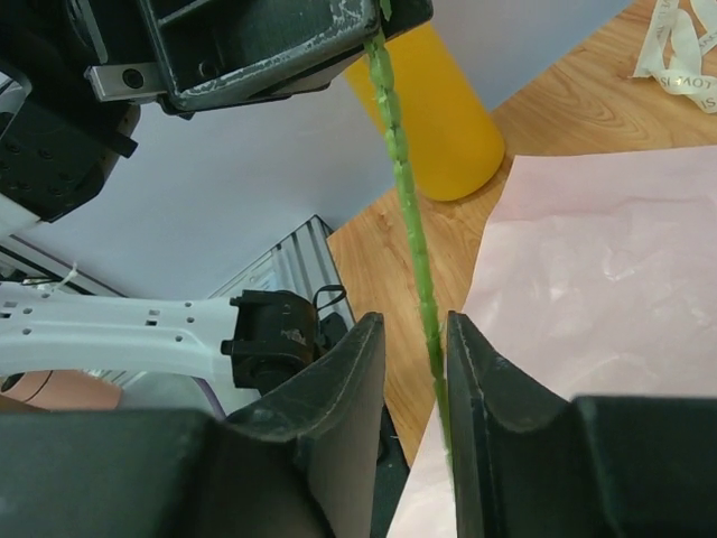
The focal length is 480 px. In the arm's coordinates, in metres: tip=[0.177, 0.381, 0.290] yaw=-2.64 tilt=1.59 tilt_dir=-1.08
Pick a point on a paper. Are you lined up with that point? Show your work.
Paper: pixel (687, 269)
Spot straight below the gripper: (605, 517)
Error right in the image ≈ 0.111 m
Error up in the image ≈ 0.172 m
Image right, in the arm's axes = (cos(yaw), sin(yaw)) = (cos(-2.64), sin(-2.64)) = (-0.877, -0.481)
Image up, in the arm's axes = (-sin(yaw), cos(yaw)) = (0.481, -0.877)
Move = error right × image right + error up × image up = 0.111 × (-0.877, -0.481) + 0.172 × (0.481, -0.877) = (-0.015, -0.204) m
Target = tip + move = (0.177, 0.381) + (-0.015, -0.204) = (0.162, 0.177) m
Distance to move = √((-0.015)² + (-0.204)²) = 0.205 m
Lined up (within 0.02 m)? 0.205 ≥ 0.02, so no
